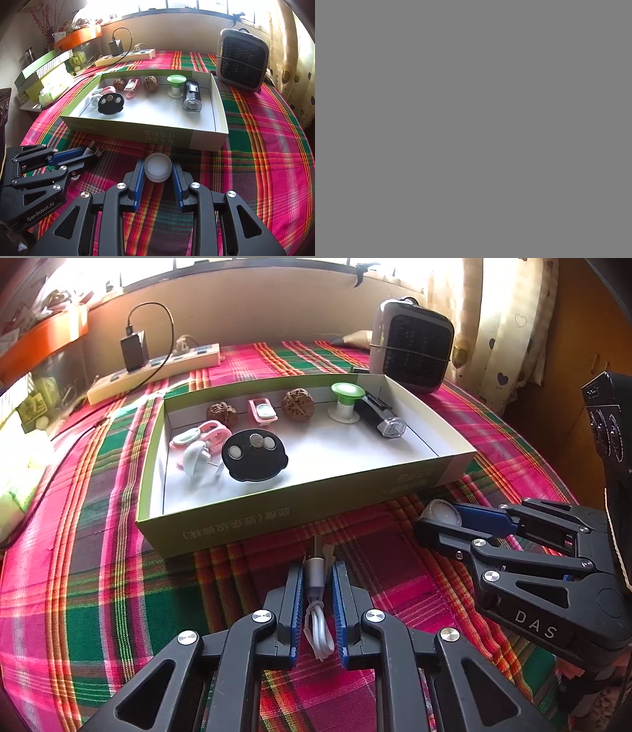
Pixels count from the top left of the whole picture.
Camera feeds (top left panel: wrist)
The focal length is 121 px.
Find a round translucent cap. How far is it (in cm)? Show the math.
Position in the image: (157, 169)
Edge pixels: (157, 152), (157, 182)
Size in pixels = 182 - 152 = 30 px
True size ≈ 2.9 cm
Distance from the camera = focal length * true size / size in pixels = 121 * 2.9 / 30 = 11.7 cm
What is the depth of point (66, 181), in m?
0.082
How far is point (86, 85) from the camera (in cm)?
30.0
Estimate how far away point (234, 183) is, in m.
0.104
